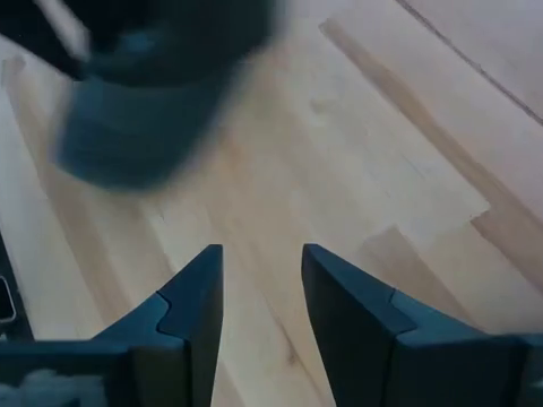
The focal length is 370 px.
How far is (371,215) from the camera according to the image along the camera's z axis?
0.220 meters

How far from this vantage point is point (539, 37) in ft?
0.691

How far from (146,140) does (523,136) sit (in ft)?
0.772

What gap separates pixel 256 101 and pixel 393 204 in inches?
4.49

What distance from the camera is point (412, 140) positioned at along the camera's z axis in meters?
0.221

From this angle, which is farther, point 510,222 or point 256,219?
point 256,219

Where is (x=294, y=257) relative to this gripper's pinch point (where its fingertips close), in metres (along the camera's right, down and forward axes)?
(0.014, 0.014, 0.119)

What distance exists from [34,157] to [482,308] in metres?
0.357

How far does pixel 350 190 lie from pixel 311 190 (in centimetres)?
2.3

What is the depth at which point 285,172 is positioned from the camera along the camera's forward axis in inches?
9.47

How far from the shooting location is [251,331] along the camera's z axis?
0.228 meters

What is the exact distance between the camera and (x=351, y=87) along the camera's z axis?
0.780ft

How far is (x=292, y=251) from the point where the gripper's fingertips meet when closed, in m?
0.121

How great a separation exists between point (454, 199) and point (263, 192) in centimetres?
11.0

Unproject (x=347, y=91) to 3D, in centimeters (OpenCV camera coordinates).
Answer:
(4.8, -7.1, 23.8)

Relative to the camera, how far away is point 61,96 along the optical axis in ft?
1.050

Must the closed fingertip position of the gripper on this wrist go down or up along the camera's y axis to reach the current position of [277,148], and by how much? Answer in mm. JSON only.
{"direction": "up", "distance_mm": 55}

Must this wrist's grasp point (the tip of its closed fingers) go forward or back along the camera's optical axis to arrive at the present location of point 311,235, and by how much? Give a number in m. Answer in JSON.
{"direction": "forward", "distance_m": 0.119}

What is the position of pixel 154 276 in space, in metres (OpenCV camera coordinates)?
(-0.083, 0.052, 0.256)

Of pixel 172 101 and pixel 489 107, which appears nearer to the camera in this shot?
pixel 489 107

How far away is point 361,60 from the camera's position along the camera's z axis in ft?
0.784

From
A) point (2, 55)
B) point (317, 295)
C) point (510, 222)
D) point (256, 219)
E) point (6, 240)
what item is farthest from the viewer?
point (2, 55)

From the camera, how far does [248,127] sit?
255 mm

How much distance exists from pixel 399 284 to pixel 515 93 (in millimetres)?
119

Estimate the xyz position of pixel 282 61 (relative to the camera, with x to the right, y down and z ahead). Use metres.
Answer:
(0.007, -0.098, 0.256)

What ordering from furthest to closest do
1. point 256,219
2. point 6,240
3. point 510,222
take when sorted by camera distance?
point 6,240 → point 256,219 → point 510,222

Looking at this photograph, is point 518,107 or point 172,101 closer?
point 518,107
